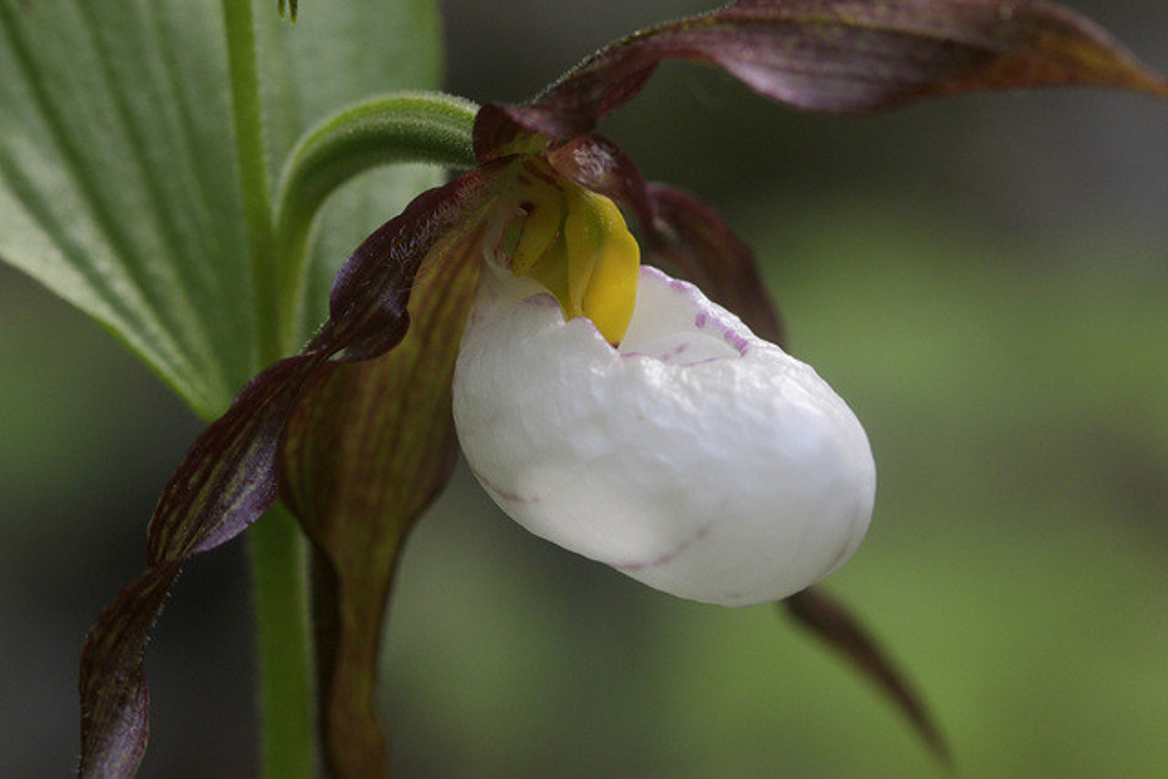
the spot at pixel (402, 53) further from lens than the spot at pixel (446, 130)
yep
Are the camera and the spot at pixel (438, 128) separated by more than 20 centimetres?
nope
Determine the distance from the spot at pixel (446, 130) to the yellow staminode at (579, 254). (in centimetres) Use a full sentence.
As the crow flies, the spot at pixel (446, 130) to the yellow staminode at (579, 254) is 1.2 centimetres.
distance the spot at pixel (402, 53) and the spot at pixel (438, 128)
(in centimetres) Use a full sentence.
The distance from the spot at pixel (402, 53) to the spot at pixel (438, 128) is 2.8 centimetres.
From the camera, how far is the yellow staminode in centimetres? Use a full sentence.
The camera sees the yellow staminode at a depth of 10.3 centimetres.
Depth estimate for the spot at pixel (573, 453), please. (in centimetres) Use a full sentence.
Relative to the camera, the spot at pixel (573, 453) sits at a depth of 9.3 centimetres.
